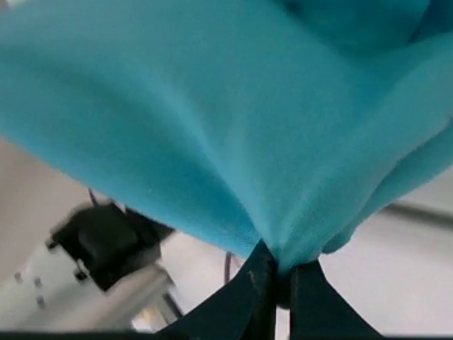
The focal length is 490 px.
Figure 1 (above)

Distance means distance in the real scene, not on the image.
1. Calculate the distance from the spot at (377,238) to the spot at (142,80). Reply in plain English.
That's roughly 23.8 centimetres.
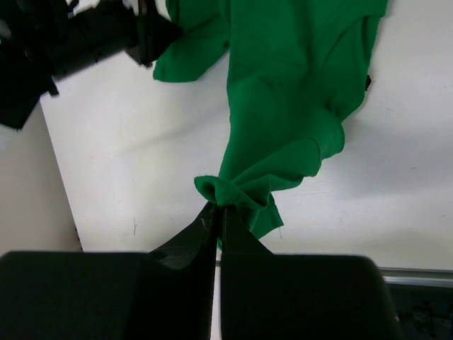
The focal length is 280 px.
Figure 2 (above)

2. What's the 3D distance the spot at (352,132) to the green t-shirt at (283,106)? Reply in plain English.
~9.1 centimetres
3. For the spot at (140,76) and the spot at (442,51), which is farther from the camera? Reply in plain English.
That's the spot at (140,76).
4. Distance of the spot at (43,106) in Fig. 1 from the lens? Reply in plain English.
20.5 centimetres from the camera.
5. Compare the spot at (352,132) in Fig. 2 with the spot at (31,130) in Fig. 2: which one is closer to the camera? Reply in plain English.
The spot at (352,132) in Fig. 2, I think.
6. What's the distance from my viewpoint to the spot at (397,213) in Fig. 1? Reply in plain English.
Its depth is about 33.4 centimetres.
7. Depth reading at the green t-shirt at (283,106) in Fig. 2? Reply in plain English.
Roughly 32.9 centimetres from the viewpoint.
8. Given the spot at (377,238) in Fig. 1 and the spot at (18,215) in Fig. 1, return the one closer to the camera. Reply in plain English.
The closer one is the spot at (377,238) in Fig. 1.
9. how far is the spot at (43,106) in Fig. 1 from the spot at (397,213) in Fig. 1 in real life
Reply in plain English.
It's about 23.6 centimetres.
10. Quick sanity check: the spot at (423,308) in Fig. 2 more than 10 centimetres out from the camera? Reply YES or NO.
YES
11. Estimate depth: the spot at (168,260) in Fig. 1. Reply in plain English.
The depth is 85.7 centimetres.
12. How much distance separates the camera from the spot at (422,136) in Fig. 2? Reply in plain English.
29.7 centimetres, roughly.
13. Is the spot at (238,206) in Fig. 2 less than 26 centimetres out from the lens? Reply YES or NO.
YES
